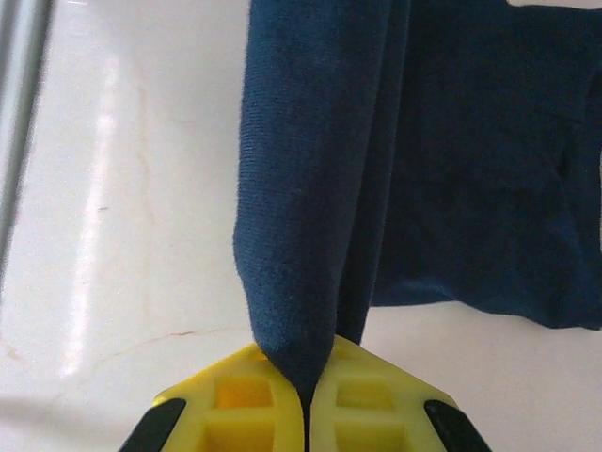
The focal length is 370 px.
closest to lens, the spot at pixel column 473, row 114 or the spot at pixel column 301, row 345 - the spot at pixel column 301, row 345
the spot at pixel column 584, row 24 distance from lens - 12.0 inches
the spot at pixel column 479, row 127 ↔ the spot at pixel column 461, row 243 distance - 3.7 inches
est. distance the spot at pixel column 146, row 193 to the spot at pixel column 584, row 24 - 14.8 inches
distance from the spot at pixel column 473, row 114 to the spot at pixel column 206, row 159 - 8.2 inches
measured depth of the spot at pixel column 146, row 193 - 10.0 inches
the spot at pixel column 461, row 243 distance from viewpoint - 10.8 inches
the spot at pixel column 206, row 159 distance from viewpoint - 10.3 inches
